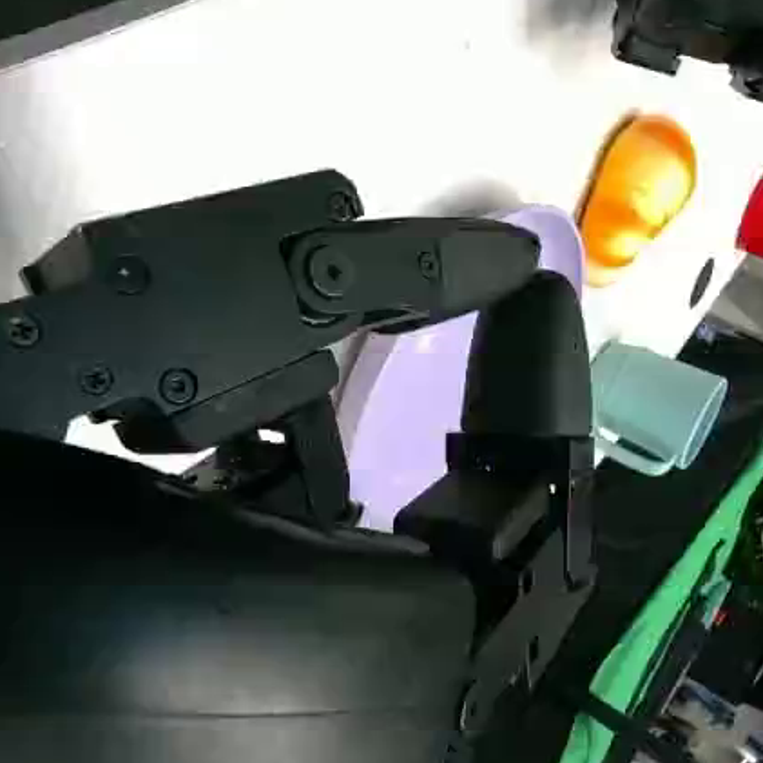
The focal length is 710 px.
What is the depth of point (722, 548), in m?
1.244
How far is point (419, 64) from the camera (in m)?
0.255
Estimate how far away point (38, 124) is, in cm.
16.3
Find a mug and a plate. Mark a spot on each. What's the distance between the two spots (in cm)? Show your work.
Mug: at (660, 401), depth ≈ 53.6 cm
Plate: at (423, 365), depth ≈ 34.5 cm
Gap in the image plane ≈ 16.2 cm
Depth gap = 53.6 - 34.5 = 19.1 cm
Total distance = sqrt(gap in the image plane^2 + depth gap^2) = sqrt(16.2^2 + 19.1^2) = 25.0 cm
